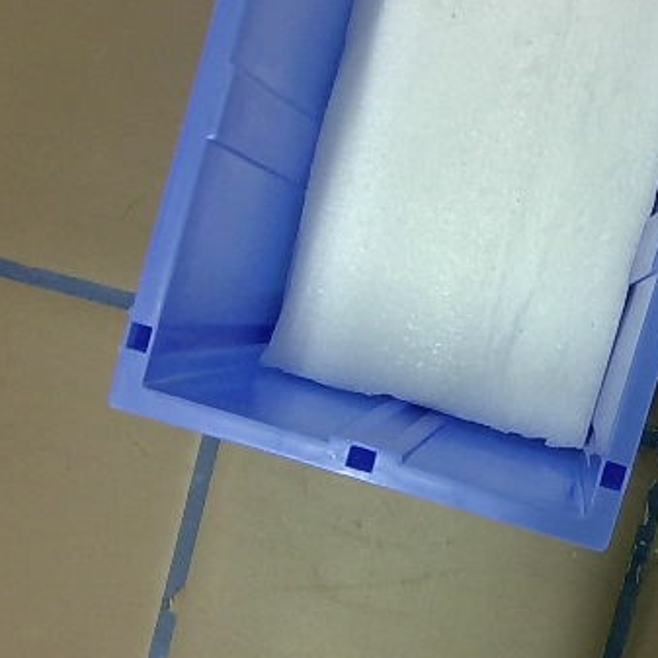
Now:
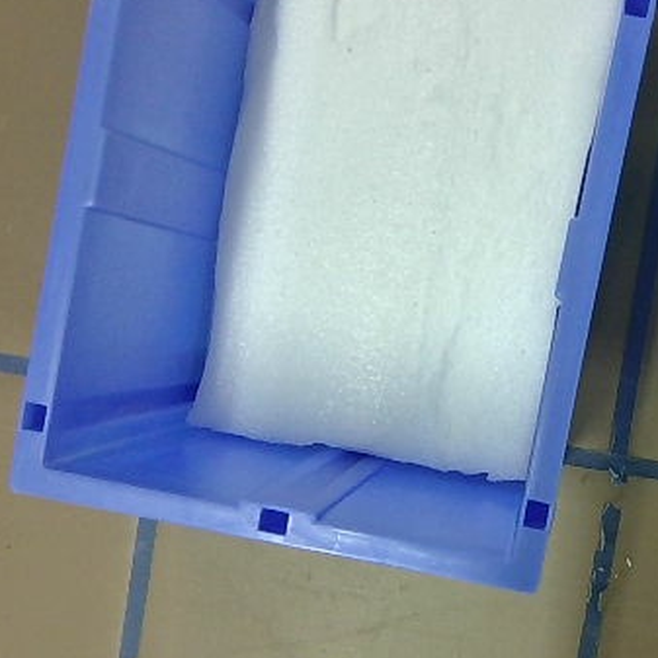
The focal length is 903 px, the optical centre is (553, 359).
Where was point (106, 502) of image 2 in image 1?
[200, 426]
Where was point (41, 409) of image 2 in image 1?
[146, 330]
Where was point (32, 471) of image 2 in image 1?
[132, 389]
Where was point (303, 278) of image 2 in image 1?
[386, 232]
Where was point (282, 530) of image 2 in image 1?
[368, 467]
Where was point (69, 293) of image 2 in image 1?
[184, 221]
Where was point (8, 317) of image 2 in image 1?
[89, 244]
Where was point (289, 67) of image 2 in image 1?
[393, 26]
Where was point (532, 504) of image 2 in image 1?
[609, 465]
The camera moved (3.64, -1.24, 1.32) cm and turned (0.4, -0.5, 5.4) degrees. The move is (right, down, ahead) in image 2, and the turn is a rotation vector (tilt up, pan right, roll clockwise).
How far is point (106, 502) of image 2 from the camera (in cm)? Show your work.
Match in image 1: (200, 426)
Lens distortion: small
With the camera's turn undone = (200, 426) rotated by (-0.4, 0.5, -5.4) degrees = (217, 465)
Parallax in x = 217 - 106 = 111 px
Pixels from centre = 217 - 553 = -336 px
Depth = (focal length * move right - pixels from centre * move ahead) / parallax = (903 * 3.64 - (-336) * 1.32) / 111 = (3286.92 - (-443.52)) / 111 = 3730.44 / 111 = 33.6 cm
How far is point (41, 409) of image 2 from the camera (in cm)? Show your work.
Match in image 1: (146, 330)
Lens distortion: small
With the camera's turn undone = (146, 330) rotated by (-0.4, 0.5, -5.4) degrees = (155, 374)
Parallax in x = 155 - 41 = 114 px
Pixels from centre = 155 - 553 = -398 px
Depth = (focal length * move right - pixels from centre * move ahead) / parallax = (903 * 3.64 - (-398) * 1.32) / 114 = (3286.92 - (-525.36)) / 114 = 3812.28 / 114 = 33.4 cm
